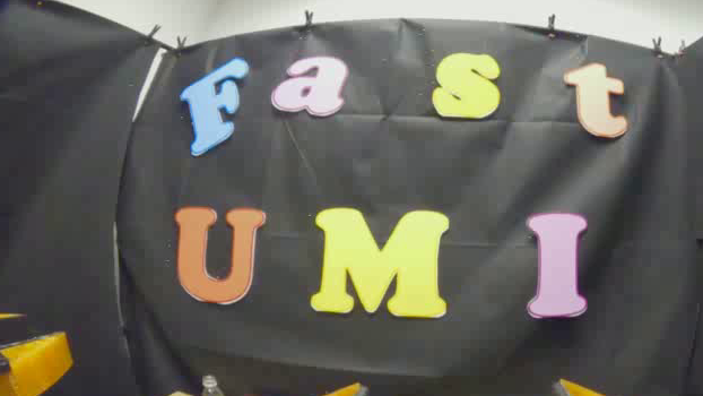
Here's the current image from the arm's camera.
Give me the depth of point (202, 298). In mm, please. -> 975mm.
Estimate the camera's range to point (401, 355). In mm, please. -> 803mm.
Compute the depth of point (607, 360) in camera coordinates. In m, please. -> 0.661m.
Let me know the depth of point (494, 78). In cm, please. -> 95.8cm.
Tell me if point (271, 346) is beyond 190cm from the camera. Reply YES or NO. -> NO.
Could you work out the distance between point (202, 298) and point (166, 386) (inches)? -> 13.3in.
